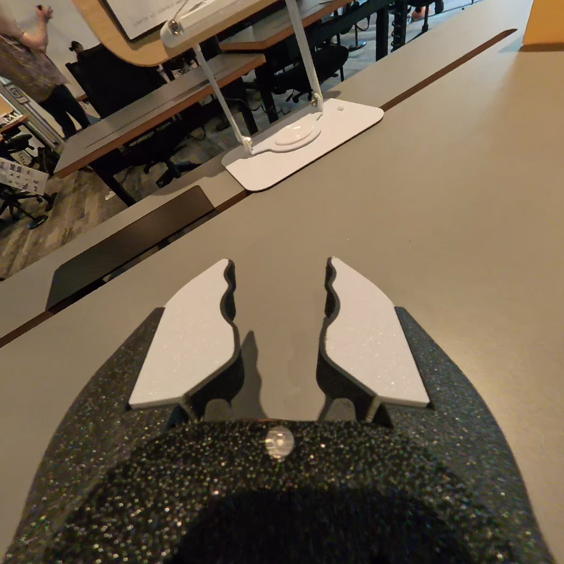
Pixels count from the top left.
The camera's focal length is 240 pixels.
Input: Would pixel (550, 309) be farther from the viewpoint than pixel (385, 401)?
Output: yes
Input: Estimate the camera's range to pixel (5, 454). Use centimeters.
Output: 19.9 cm
Input: In terms of depth, which comes first from the camera: pixel (373, 348) or pixel (469, 162)?
Output: pixel (373, 348)
Input: How far does pixel (361, 301) sit from pixel (469, 162)? Use centimeters.
Output: 24.0 cm
Input: What is the depth value of pixel (361, 301)? Use centimeters.
Output: 9.7 cm
Input: What is the distance between the camera and pixel (541, 480)? Use centimeters.
Output: 10.6 cm
